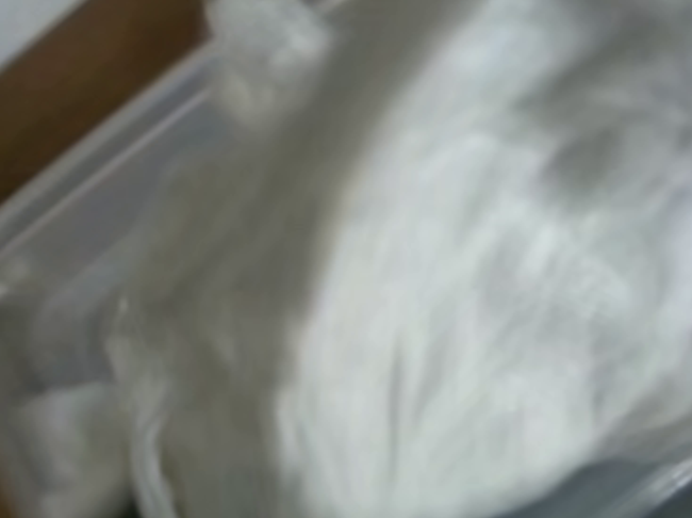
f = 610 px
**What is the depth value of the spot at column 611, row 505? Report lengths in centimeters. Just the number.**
26.5

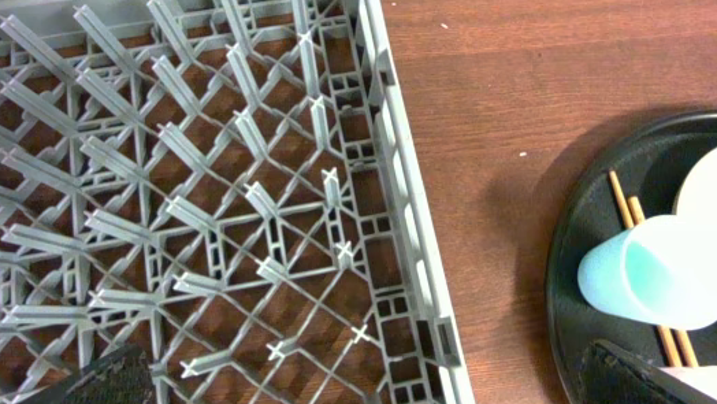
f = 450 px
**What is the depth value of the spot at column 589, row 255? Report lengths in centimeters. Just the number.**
36.3

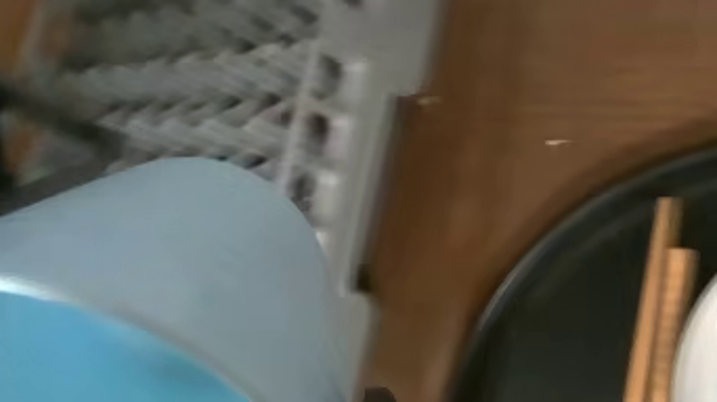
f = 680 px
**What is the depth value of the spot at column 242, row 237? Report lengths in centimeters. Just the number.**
9.7

